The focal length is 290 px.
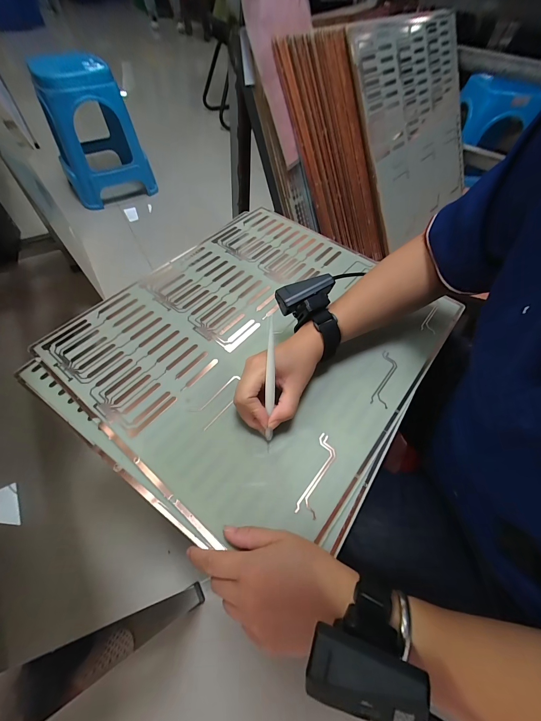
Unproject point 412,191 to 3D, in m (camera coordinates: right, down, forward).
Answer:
(0.361, -0.430, 0.749)

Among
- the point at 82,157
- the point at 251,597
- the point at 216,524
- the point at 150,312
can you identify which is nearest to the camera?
the point at 251,597

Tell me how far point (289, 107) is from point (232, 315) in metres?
0.53

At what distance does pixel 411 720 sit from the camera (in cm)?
17.0

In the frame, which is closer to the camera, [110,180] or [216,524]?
[216,524]

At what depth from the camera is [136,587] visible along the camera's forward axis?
60.2 centimetres

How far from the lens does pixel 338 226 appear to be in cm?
77.5

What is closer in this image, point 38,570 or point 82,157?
point 38,570

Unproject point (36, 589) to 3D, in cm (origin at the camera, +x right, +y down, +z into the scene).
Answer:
(-43.5, 42.4, 54.7)

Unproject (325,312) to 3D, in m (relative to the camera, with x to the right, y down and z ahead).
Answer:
(0.066, -0.057, 0.352)

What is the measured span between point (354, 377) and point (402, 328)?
13.3cm

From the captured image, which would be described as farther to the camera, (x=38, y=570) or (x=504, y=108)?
(x=504, y=108)

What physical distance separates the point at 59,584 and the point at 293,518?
57.3 cm

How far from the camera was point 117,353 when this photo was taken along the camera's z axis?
1.310 ft

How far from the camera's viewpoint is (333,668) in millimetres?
184

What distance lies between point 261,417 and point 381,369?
0.619 feet

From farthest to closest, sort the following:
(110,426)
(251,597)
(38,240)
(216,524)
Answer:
1. (38,240)
2. (110,426)
3. (216,524)
4. (251,597)

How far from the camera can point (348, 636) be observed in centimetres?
19.6

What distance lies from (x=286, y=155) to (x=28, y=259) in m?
0.94

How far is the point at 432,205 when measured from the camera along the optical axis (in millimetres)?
850

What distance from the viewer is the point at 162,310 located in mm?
443

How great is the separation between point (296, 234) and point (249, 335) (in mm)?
267

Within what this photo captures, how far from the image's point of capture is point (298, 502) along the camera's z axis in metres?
0.30
